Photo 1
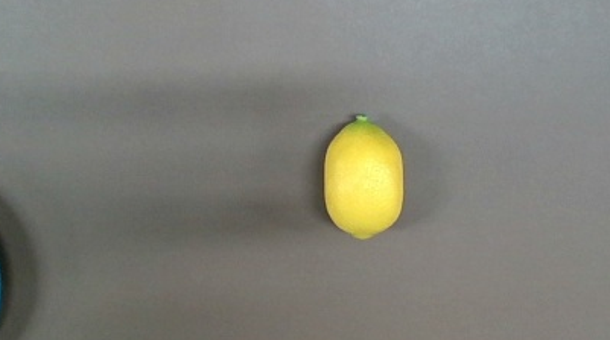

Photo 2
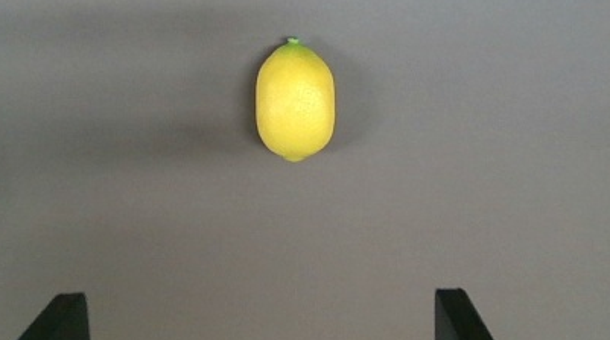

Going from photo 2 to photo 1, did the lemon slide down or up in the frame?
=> down
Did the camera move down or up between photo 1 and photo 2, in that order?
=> down
